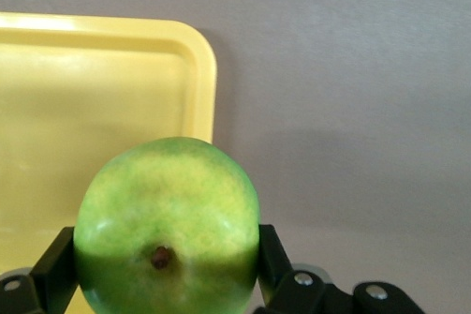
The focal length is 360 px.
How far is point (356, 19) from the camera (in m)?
0.279
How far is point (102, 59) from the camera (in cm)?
30.0
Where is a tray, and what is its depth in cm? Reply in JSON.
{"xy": [14, 104], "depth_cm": 31.3}
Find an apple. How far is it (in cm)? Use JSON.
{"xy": [166, 231], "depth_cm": 12.8}
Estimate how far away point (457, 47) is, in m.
0.275
